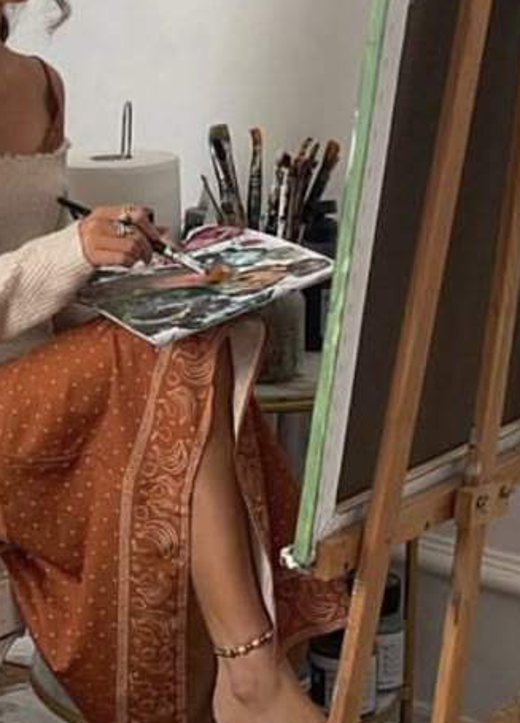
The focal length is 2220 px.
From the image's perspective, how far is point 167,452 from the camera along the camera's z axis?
229 centimetres

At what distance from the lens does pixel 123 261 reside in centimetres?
232

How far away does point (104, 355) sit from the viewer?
233 cm

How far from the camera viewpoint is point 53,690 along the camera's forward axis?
108 inches

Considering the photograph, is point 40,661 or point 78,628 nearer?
point 78,628

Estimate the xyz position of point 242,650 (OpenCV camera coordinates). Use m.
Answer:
(-0.02, 0.30, 2.30)

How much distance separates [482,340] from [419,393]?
0.61ft

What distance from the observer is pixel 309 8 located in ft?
9.69

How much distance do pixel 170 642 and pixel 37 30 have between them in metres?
1.22

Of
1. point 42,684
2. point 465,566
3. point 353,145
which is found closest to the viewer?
point 353,145

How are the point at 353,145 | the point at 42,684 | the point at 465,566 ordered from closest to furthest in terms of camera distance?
the point at 353,145 → the point at 465,566 → the point at 42,684

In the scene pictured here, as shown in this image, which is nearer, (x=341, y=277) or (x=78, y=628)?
(x=341, y=277)

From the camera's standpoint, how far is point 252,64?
119 inches

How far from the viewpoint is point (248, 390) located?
2.33 metres

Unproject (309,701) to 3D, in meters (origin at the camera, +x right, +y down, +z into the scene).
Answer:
(0.05, 0.35, 2.32)

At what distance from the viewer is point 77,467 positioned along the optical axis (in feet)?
7.81

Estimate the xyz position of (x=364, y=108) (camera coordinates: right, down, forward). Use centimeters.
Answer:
(9, -22, 190)

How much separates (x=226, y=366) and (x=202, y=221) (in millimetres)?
526

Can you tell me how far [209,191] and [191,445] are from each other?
58 centimetres

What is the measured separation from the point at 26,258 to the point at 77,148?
0.87 metres

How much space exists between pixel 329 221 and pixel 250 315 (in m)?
0.41

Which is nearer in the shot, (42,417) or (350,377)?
(350,377)

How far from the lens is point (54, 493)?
7.84 ft
